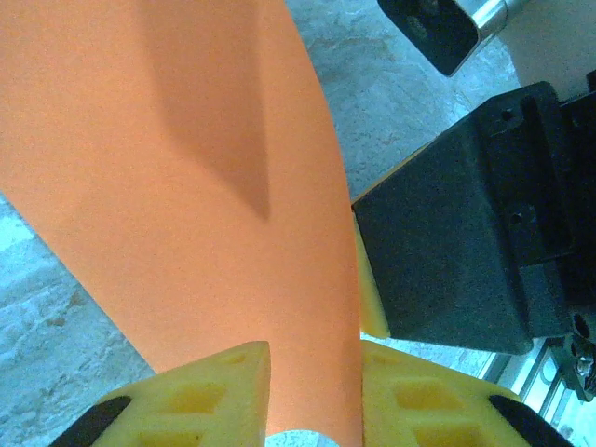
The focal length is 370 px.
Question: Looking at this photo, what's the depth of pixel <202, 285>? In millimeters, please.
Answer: 127

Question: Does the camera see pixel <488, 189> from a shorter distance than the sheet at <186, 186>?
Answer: yes

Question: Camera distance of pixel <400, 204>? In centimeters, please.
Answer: 9.0

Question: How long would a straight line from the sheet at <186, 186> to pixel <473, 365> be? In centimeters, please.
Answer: 19.5

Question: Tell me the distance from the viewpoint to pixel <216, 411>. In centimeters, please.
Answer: 6.1

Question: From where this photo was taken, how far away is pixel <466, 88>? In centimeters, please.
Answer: 22.8

